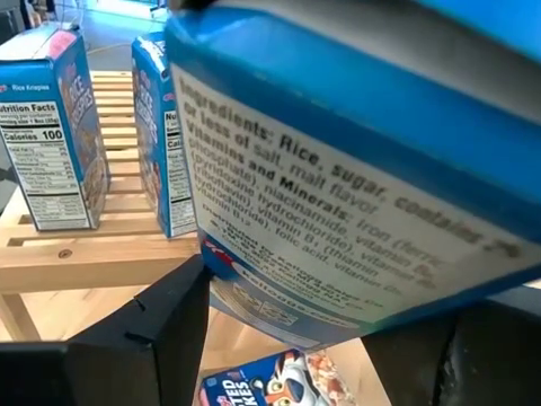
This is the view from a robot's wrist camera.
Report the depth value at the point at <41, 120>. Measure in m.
roughly 0.201 m

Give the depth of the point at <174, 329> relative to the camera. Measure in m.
roughly 0.068 m

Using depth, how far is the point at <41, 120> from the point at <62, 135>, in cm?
roughly 1.4 cm

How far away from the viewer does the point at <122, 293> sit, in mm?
roughly 442 mm

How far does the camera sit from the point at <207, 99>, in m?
roughly 0.052 m

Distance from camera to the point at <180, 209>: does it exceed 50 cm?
no

